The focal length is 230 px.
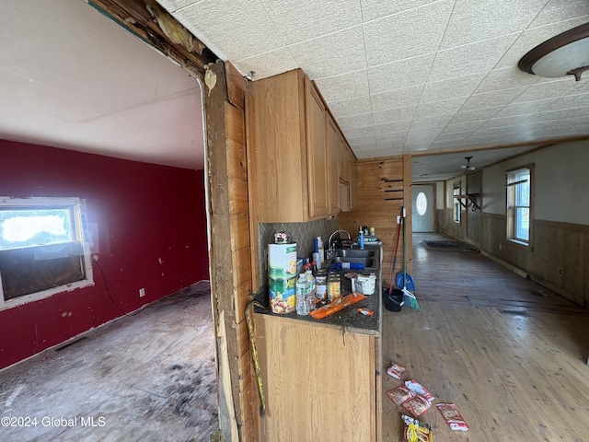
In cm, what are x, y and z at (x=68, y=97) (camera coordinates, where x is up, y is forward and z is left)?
(80, 149, 146)

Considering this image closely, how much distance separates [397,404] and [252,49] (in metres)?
2.45

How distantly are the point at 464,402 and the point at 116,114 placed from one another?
11.3 feet

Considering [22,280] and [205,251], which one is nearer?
[22,280]

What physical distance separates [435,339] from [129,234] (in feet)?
14.2

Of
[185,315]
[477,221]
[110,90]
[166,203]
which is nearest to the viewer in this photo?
[110,90]

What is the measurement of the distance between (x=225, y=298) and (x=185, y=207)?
3.89 m

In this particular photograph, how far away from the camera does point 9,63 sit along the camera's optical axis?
1.15 m

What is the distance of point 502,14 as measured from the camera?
0.91 m

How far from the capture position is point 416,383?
6.17 ft

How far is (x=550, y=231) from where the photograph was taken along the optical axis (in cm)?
366

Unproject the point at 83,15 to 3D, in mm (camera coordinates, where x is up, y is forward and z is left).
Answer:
(798, 892, 819)

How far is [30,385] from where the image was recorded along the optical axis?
206 cm

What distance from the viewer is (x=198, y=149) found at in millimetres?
2984

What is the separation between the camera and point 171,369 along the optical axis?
2203mm

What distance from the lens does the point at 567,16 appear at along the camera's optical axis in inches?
36.5

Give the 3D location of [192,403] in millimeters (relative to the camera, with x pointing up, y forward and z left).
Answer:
(-1442, 1814, 803)

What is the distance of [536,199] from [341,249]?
3.74 m

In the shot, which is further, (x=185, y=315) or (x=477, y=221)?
(x=477, y=221)

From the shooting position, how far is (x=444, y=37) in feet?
3.37

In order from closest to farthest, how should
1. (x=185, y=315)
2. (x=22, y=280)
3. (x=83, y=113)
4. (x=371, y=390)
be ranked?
(x=371, y=390)
(x=83, y=113)
(x=22, y=280)
(x=185, y=315)

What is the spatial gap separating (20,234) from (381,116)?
3.87 metres

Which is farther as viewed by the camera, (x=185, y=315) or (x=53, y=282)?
(x=185, y=315)
